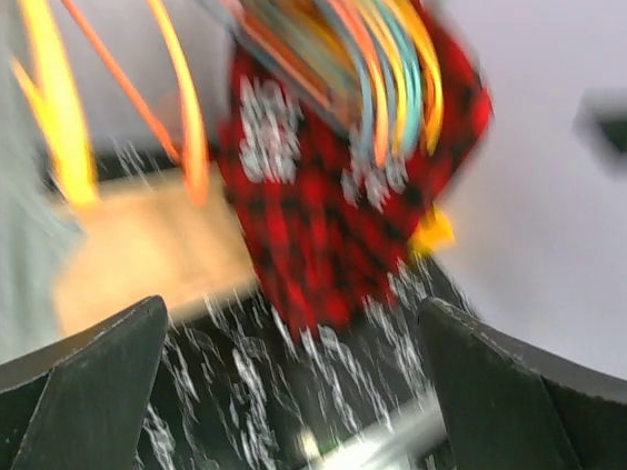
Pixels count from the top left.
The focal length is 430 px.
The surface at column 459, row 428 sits 0.115m from the camera.
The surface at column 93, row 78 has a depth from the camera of 0.746m.
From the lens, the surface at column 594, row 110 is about 0.454m away.
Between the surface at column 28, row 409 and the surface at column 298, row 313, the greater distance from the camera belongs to the surface at column 298, row 313.
